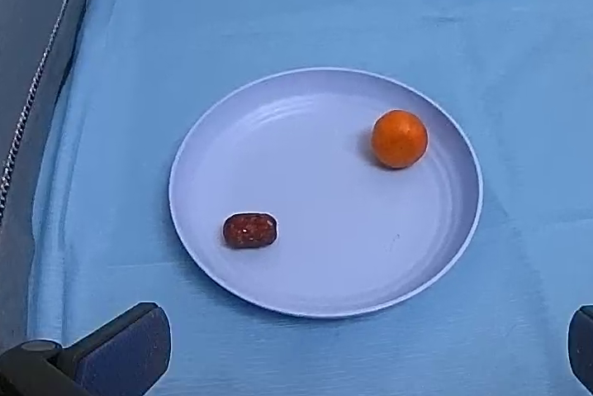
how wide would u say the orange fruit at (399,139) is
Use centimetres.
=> 3.9
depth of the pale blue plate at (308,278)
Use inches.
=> 14.3
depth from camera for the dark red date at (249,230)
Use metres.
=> 0.364
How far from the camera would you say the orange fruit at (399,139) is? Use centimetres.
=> 40.6
